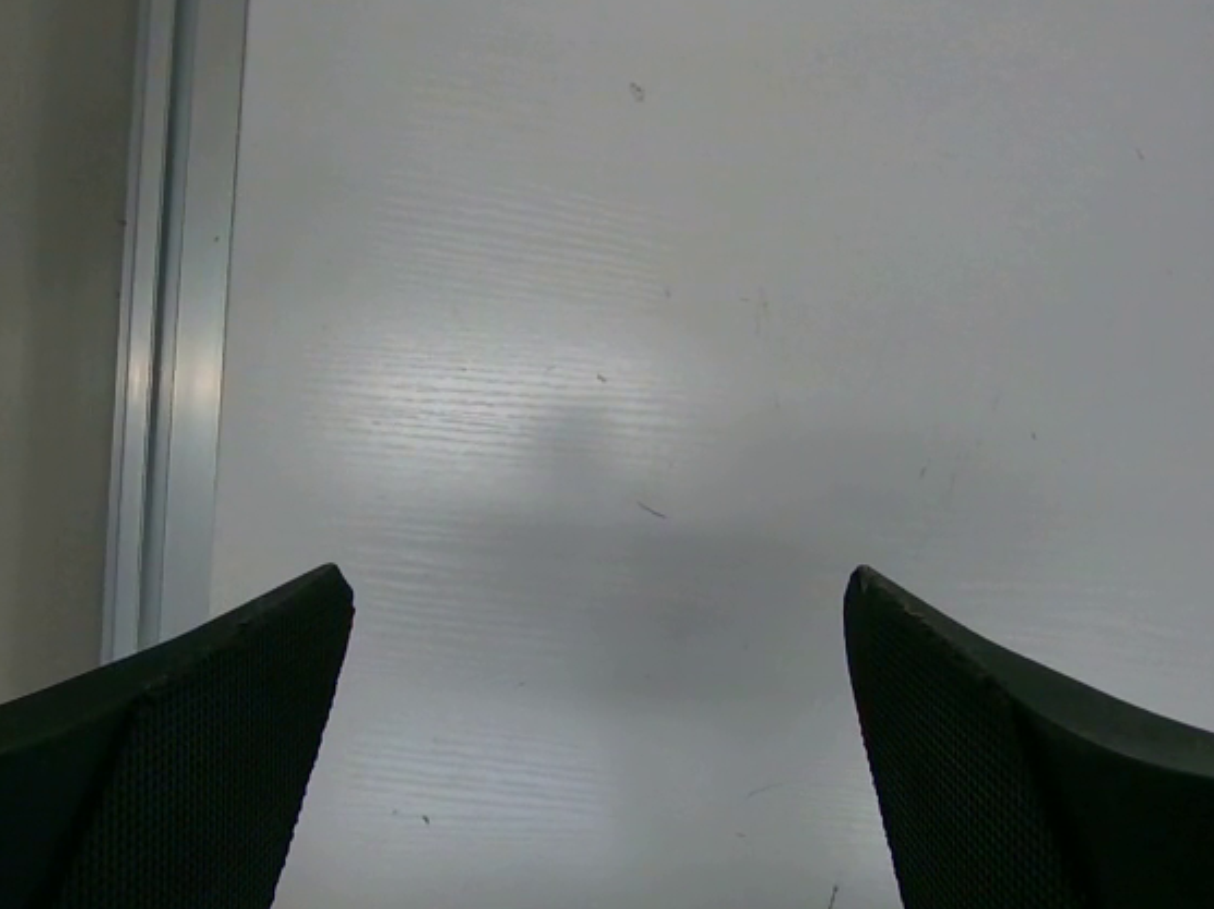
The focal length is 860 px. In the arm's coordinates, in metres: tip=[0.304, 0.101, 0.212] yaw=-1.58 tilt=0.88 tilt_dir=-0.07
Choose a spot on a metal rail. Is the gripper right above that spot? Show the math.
Metal rail: pixel (173, 280)
Spot straight below the gripper: (582, 519)
Gap right in the picture ≈ -0.163 m
Gap up in the picture ≈ 0.096 m
Picture right, in the arm's axes = (cos(yaw), sin(yaw)) = (cos(-1.58), sin(-1.58)) = (-0.009, -1.000)
Picture up, in the arm's axes = (-sin(yaw), cos(yaw)) = (1.000, -0.009)
Move = gap right × picture right + gap up × picture up = -0.163 × (-0.009, -1.000) + 0.096 × (1.000, -0.009) = (0.097, 0.162) m
New position = tip + move = (0.304, 0.101) + (0.097, 0.162) = (0.401, 0.263) m
Length of the move = √(0.097² + 0.162²) = 0.189 m
Lined up (within 0.02 m)? 0.189 ≥ 0.02, so no
